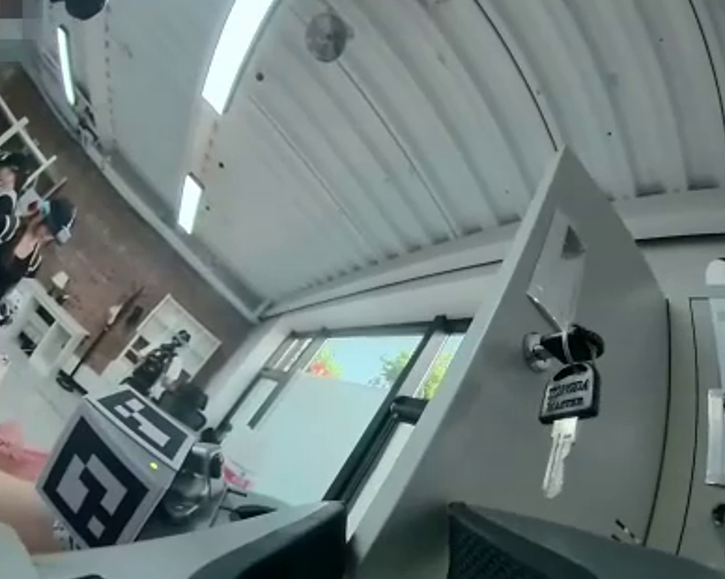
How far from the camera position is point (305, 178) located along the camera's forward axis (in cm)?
210.6

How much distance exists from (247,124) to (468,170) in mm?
1626

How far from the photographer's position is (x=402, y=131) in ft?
4.825

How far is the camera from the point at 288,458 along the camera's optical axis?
175.1 cm

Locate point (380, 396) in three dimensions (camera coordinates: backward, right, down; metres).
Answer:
(-1.682, 0.105, 0.672)

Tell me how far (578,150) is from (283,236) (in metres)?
2.452

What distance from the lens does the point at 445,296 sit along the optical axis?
5.482 feet

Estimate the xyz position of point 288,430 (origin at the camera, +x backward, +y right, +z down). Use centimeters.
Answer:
(-203.3, -61.6, 109.1)

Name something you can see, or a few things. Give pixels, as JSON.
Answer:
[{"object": "key", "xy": [565, 395]}, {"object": "open locker door", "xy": [546, 449]}]

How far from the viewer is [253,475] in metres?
1.117

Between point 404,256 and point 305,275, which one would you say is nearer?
point 404,256

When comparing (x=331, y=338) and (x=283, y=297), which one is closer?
(x=331, y=338)

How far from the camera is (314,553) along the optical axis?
0.189 feet

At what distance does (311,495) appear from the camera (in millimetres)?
1342

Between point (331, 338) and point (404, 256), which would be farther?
point (331, 338)

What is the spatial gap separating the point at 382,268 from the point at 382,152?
82.4cm

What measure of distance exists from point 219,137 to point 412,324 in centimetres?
223.3

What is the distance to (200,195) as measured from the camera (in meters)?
2.460
